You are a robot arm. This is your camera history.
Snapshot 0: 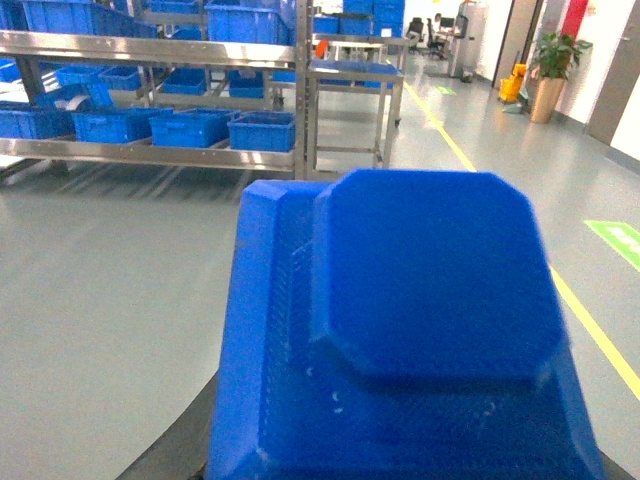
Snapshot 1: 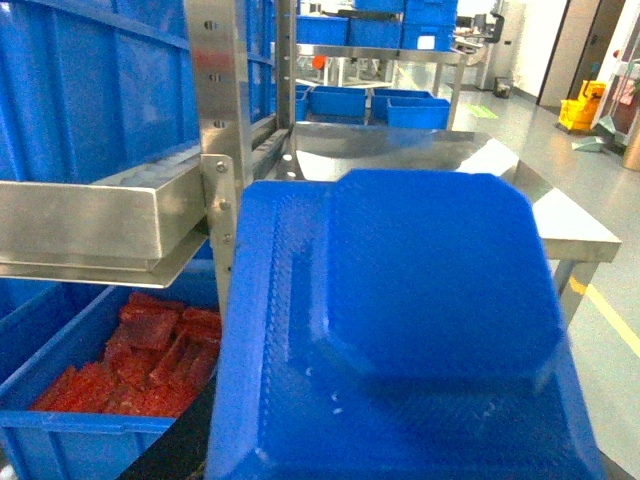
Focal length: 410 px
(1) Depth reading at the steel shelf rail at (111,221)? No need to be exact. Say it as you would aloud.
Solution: Thirty-seven centimetres.
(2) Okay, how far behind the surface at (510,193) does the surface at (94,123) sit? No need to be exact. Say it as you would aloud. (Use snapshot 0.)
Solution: Two hundred twenty centimetres.
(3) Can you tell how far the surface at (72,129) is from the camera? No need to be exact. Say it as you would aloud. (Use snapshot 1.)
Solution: Thirty-seven centimetres.
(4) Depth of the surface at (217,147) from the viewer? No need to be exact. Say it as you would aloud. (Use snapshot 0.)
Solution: Two hundred twenty-nine centimetres.
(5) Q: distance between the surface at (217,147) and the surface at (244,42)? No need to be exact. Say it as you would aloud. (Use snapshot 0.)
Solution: Fifty-nine centimetres.
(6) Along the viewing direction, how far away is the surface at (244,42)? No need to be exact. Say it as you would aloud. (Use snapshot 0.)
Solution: One hundred ninety-five centimetres.
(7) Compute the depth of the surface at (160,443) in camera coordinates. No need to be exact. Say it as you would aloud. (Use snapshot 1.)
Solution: Seven centimetres.
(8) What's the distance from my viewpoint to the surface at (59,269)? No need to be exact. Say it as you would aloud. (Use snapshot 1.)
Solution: Thirty-nine centimetres.
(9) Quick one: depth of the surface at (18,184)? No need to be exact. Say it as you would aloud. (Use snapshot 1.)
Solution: Thirty-five centimetres.
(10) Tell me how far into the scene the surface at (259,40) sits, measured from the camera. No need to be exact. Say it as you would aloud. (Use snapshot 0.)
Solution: One hundred ninety-five centimetres.
